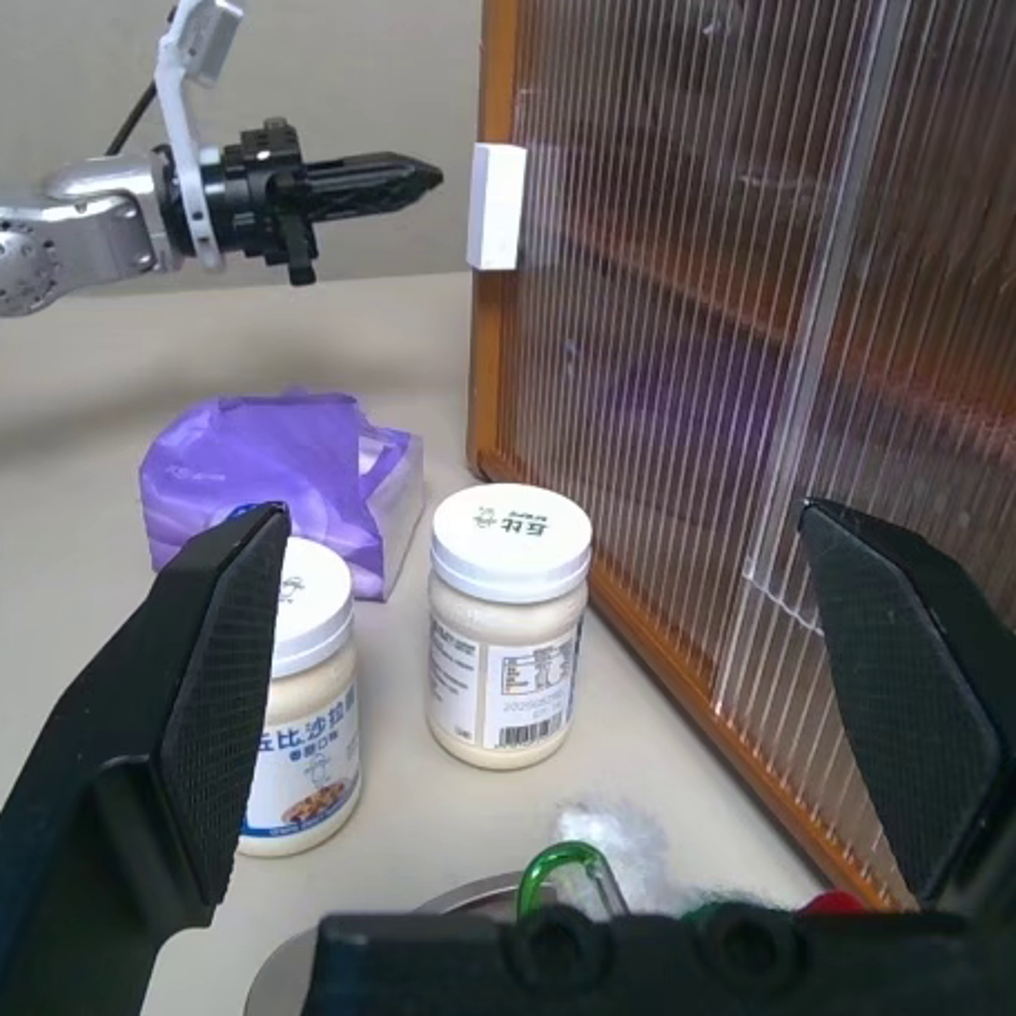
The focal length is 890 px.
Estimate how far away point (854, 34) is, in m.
0.23
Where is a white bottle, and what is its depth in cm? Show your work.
Position in the image: (509, 542)
Edge pixels: (496, 768), (515, 486)
Apparent span = sqrt((515 - 496)^2 + (768 - 486)^2) = 283 px
Physical span ≈ 10.2 cm
Depth = focal length * physical span / apparent span = 890 * 10.2 / 283 = 32.1 cm
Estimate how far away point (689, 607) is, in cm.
33.0
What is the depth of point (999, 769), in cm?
6.7
